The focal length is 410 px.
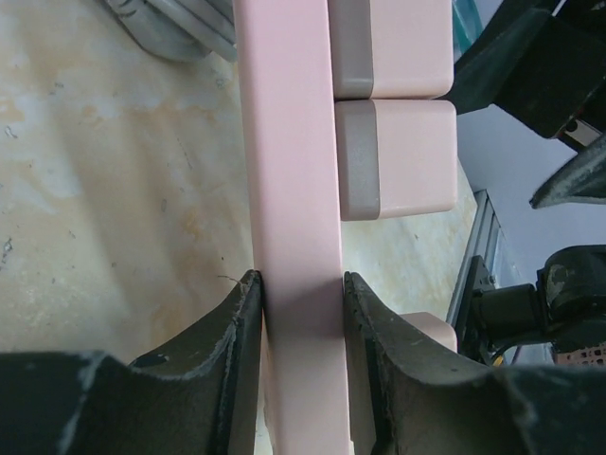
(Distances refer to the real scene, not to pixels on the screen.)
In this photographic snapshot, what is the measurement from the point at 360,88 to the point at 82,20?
0.12m

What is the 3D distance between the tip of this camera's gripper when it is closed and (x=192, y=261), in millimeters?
56

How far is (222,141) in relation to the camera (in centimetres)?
21.1

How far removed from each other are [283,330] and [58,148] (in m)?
0.10

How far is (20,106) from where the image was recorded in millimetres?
136

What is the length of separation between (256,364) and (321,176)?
6.0 centimetres

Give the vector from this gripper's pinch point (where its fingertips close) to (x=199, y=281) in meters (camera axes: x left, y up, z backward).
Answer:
(0.045, -0.004, -0.027)

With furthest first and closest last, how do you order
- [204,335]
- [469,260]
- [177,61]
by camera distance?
[469,260] > [177,61] > [204,335]

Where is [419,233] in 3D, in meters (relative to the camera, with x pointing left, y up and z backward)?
(-0.115, -0.006, -0.402)

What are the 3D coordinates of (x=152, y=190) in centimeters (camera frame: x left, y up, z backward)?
(6.2, 1.5, -17.0)

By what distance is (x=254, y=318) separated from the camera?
9.9 cm

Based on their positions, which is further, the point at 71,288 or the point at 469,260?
the point at 469,260

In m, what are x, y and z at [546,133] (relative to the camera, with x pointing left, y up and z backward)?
(-0.130, 0.050, -0.217)

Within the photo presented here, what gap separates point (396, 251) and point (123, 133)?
24.4 centimetres

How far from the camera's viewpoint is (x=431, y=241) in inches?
16.65

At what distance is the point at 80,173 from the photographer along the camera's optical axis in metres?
0.15

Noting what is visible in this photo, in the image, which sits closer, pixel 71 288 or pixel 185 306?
pixel 71 288

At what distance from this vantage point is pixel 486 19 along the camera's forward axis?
612 mm

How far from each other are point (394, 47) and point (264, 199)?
0.215ft

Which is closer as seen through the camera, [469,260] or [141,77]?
[141,77]

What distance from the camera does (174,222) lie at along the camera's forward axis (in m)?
0.17

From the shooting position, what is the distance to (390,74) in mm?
133

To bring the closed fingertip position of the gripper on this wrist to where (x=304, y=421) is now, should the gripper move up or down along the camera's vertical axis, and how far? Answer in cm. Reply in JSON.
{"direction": "down", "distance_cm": 4.4}

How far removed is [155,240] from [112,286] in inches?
1.05

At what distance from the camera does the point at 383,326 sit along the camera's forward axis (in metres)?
0.09

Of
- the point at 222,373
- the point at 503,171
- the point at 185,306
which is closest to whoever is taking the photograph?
the point at 222,373

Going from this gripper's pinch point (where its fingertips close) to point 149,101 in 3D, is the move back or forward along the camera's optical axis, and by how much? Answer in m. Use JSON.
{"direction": "forward", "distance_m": 0.031}
